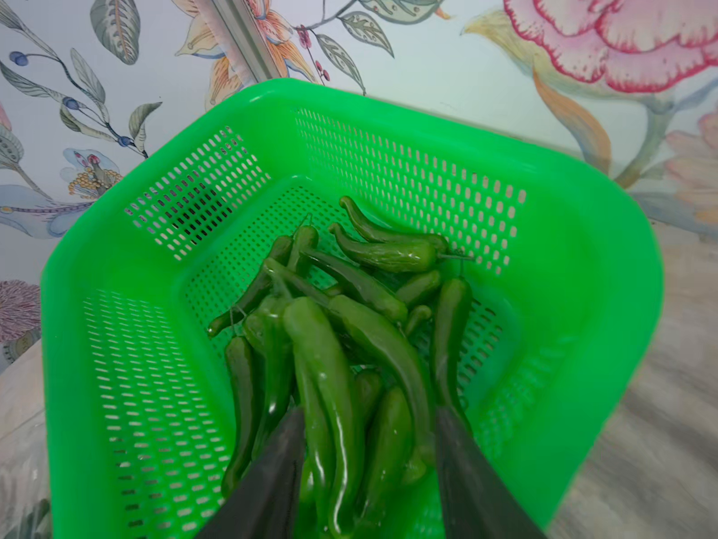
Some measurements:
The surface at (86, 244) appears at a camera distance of 26.5 centimetres.
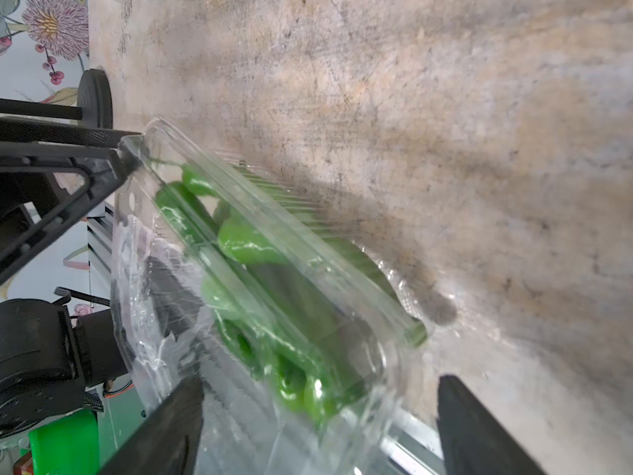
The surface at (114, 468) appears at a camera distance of 6.8 centimetres.
